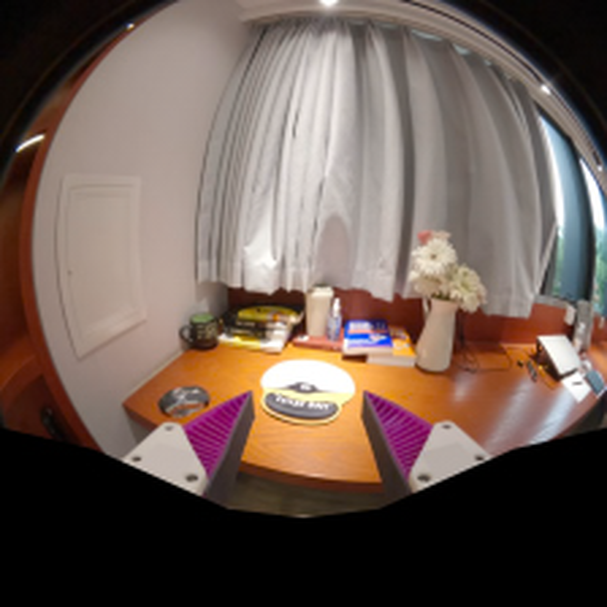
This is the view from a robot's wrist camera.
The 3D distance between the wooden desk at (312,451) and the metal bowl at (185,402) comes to 11.2 inches.
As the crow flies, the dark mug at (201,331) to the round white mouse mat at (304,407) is 15.6 inches.
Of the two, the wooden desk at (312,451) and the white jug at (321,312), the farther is the white jug.
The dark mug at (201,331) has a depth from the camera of 26.4 inches.
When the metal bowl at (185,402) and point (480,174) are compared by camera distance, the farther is point (480,174).
